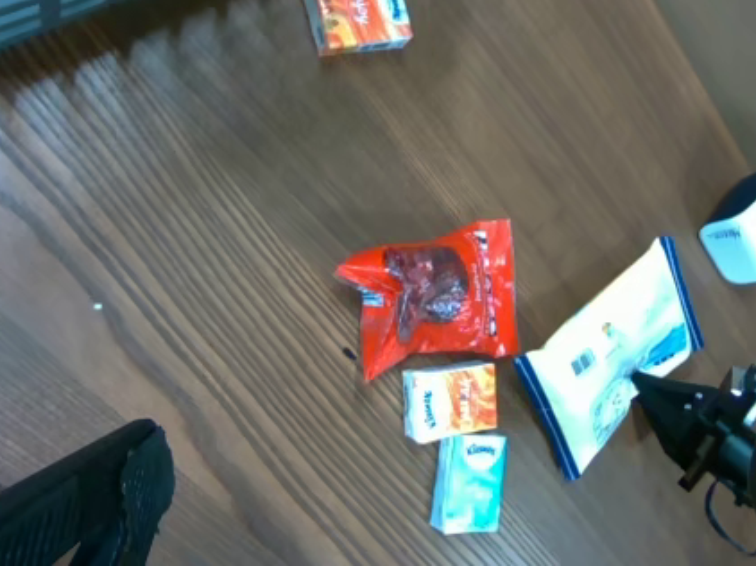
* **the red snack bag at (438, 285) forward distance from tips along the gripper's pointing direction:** 12 inches
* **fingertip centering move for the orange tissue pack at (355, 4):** left: 3 inches, up: 2 inches
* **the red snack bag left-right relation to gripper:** left
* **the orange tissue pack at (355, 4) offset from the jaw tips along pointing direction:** 16 inches
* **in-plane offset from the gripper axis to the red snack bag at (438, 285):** left: 1 inch, down: 6 inches
